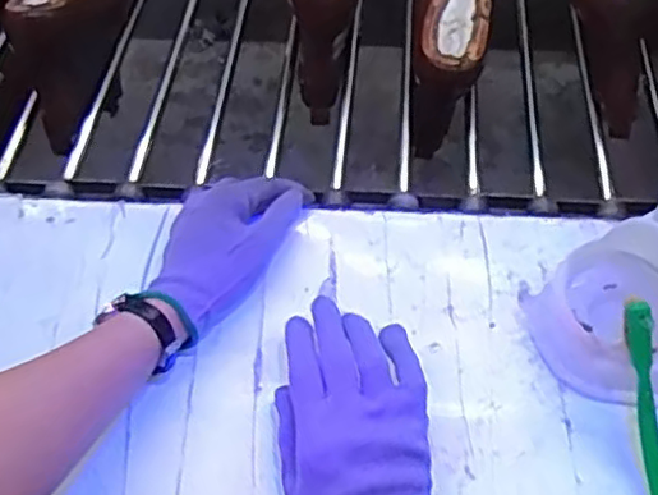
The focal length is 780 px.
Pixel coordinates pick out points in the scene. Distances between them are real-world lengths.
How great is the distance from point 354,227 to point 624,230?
0.649 feet

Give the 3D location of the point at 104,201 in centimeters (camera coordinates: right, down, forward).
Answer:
(-17.8, -3.9, 63.6)

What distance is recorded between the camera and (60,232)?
2.001ft

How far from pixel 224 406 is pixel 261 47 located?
23.11 inches

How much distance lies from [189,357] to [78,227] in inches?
5.66

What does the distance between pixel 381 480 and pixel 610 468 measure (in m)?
0.155

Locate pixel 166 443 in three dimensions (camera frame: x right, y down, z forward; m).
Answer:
(-0.100, 0.118, 0.522)

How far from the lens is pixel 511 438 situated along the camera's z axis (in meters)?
0.522

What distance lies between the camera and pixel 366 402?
1.541 ft

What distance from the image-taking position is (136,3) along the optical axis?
79.4 centimetres

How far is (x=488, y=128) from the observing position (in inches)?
37.18

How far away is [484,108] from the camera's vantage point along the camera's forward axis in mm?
952

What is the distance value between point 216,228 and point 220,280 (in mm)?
38

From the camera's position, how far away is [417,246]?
598mm

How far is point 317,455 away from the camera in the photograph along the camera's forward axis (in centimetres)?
45.2

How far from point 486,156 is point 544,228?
32.4cm

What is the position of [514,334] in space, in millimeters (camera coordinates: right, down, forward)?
(131, 58, 563)

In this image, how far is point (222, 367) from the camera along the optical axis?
550 millimetres
